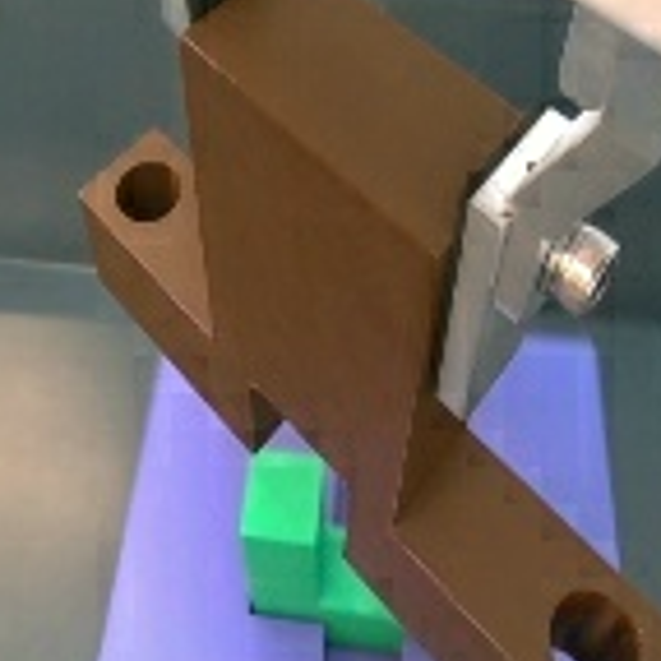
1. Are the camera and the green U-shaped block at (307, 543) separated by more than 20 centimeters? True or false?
true
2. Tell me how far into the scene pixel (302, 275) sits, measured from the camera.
14.3 centimeters
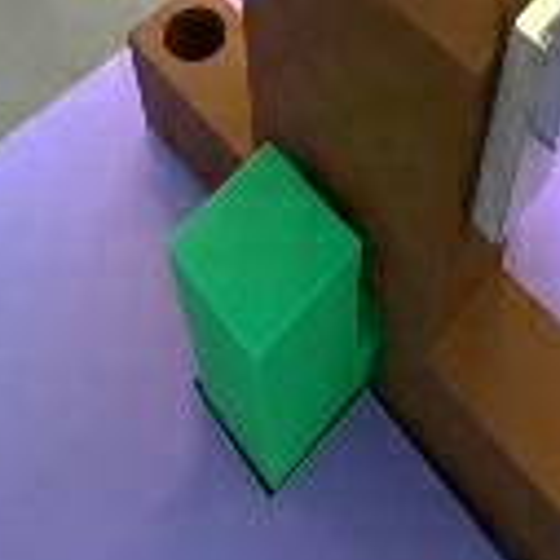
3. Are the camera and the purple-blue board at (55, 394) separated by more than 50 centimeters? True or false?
false
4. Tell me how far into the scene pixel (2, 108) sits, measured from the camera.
31.8 centimeters
